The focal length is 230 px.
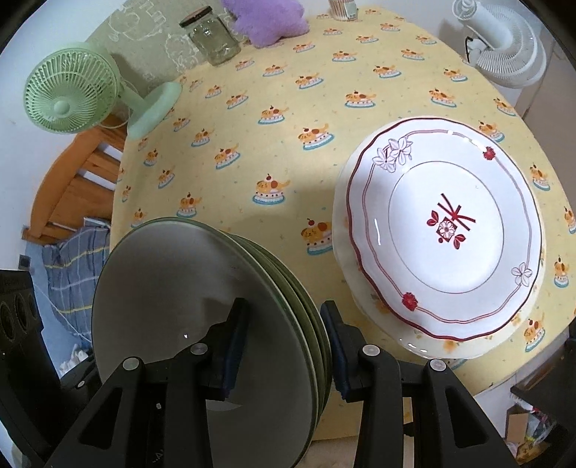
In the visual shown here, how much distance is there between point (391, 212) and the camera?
0.168 metres

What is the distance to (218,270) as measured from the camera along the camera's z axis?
114mm

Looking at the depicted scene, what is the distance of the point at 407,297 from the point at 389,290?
1.4 centimetres

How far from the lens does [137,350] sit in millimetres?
107

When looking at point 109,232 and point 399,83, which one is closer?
point 399,83

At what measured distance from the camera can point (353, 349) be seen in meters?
0.079

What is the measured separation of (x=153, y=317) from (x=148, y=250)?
0.156ft

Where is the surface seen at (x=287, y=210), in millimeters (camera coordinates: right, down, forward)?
(0, -24, 230)

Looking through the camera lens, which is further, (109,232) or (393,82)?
(109,232)

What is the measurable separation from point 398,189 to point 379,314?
0.331ft

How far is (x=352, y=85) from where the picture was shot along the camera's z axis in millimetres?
253

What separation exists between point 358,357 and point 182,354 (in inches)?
2.56

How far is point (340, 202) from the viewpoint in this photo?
169 millimetres

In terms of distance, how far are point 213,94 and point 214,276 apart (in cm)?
36.7

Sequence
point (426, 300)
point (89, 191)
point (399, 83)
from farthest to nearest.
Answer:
point (89, 191)
point (399, 83)
point (426, 300)

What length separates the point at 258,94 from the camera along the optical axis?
0.301 metres

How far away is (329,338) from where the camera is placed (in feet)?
0.295

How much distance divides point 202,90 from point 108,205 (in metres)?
0.725

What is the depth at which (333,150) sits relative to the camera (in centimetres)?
23.3

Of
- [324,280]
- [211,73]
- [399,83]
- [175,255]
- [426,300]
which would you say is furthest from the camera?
[211,73]

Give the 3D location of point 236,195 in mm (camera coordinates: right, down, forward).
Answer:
(-59, -44, 257)

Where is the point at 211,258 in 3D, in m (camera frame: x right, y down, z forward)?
(-0.038, 0.012, 0.109)

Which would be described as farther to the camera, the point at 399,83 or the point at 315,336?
the point at 399,83
